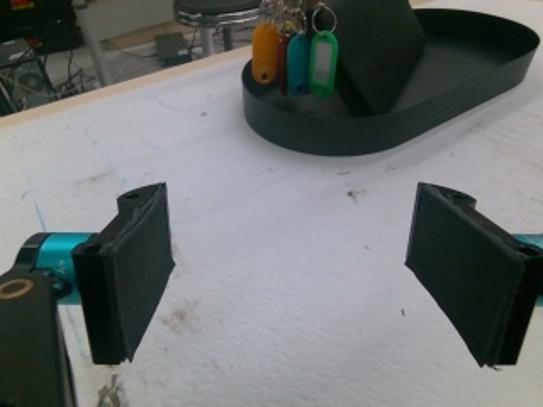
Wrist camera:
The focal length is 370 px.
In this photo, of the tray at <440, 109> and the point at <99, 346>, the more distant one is the tray at <440, 109>.
